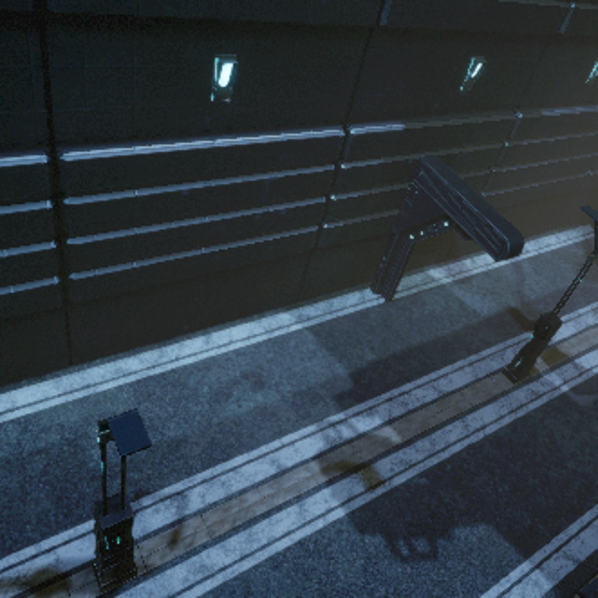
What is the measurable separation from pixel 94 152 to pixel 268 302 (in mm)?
7018

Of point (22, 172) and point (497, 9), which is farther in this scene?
point (497, 9)

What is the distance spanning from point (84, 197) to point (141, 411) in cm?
525

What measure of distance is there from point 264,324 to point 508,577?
8.55 meters

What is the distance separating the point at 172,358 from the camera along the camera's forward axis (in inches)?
593

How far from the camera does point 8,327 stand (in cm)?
1261

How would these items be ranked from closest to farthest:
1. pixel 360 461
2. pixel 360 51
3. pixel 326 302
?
pixel 360 51, pixel 360 461, pixel 326 302

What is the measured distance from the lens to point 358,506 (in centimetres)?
1311

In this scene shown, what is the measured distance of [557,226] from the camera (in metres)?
22.5

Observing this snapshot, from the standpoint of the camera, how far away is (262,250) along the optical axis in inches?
564

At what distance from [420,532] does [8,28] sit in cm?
1208

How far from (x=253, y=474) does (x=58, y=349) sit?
202 inches

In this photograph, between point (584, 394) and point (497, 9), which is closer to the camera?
point (497, 9)

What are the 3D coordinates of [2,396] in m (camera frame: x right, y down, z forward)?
(-6.23, 2.02, 13.63)

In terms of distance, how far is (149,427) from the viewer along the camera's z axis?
1366 centimetres

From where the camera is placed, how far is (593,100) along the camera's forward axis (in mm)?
17222

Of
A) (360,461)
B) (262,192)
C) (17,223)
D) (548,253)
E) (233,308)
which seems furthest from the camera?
(548,253)

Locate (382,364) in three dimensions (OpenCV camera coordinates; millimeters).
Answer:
(2398, 1765, 16081)

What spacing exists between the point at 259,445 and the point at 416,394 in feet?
14.7

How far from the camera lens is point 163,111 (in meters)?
10.6

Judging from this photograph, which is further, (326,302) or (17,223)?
(326,302)

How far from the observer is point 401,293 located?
18.3 meters

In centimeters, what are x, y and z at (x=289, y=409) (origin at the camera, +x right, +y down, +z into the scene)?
(-12, 265, 1458)
